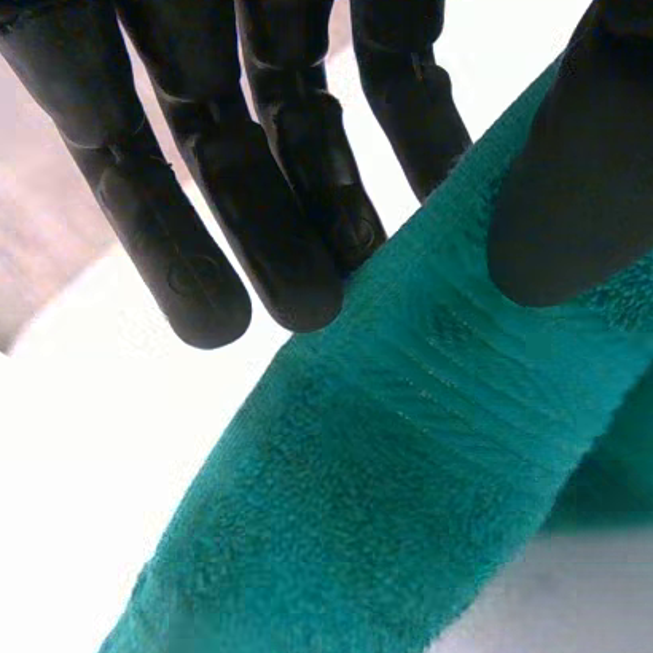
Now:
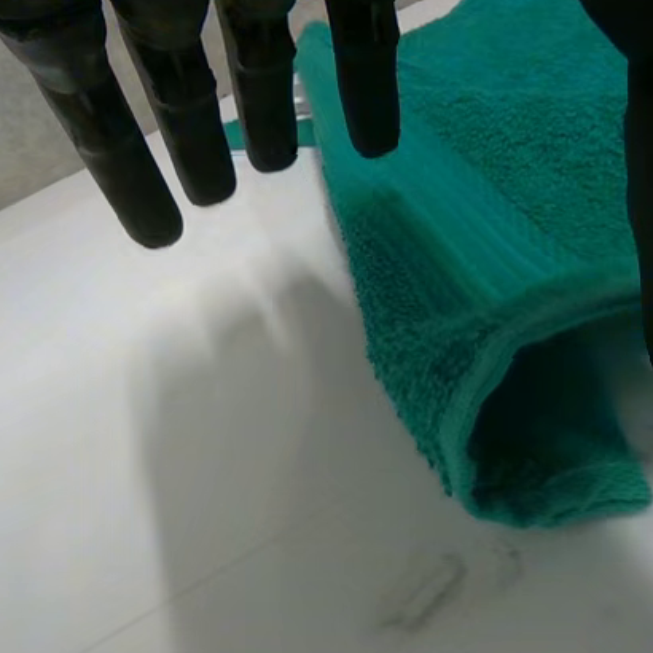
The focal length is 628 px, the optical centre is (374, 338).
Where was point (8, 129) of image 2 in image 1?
[74, 226]
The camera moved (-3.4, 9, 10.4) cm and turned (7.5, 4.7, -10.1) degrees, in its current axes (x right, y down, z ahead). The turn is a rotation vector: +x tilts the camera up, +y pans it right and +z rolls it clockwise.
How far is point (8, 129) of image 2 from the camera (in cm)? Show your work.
Match in image 1: (74, 226)
Lens distortion: small
With the camera's turn undone = (74, 226) rotated by (-7.5, -4.7, 10.1) degrees = (33, 250)
Parallax in y = 250 - 129 = 121 px
Pixels from centre = 250 - 338 = -88 px
Depth = (focal length * move down - pixels from centre * move ahead) / parallax = (628 * 9 - (-88) * 10.4) / 121 = (5652 - (-915.2)) / 121 = 6567.2 / 121 = 54.3 cm
